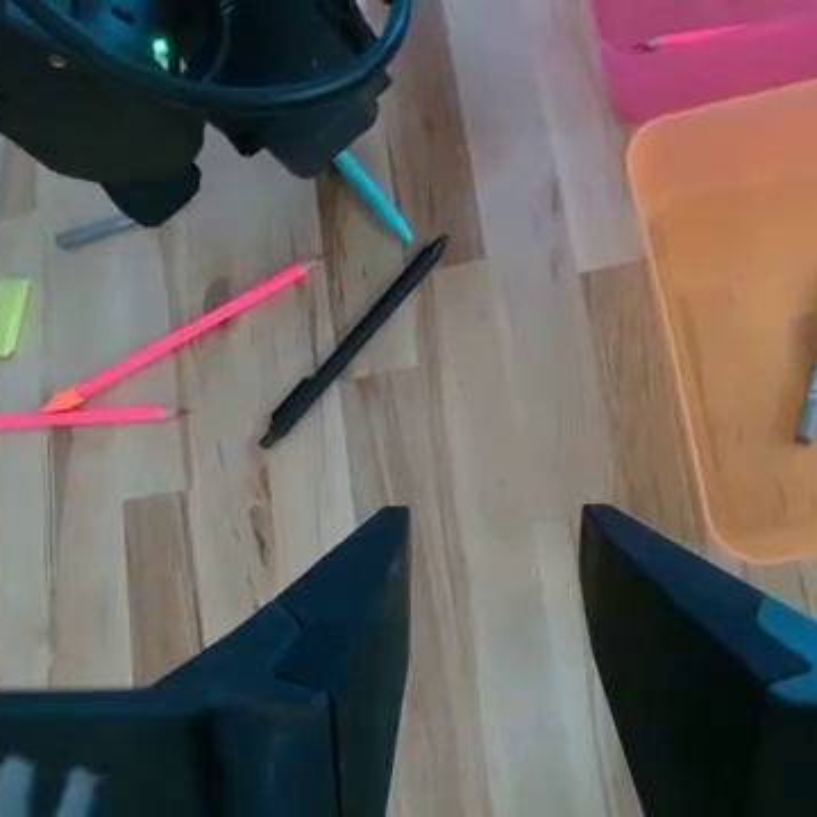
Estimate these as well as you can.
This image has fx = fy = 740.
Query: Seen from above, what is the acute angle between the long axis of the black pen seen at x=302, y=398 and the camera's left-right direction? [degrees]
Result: 46 degrees
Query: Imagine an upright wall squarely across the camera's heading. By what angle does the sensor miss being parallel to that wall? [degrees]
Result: 72 degrees
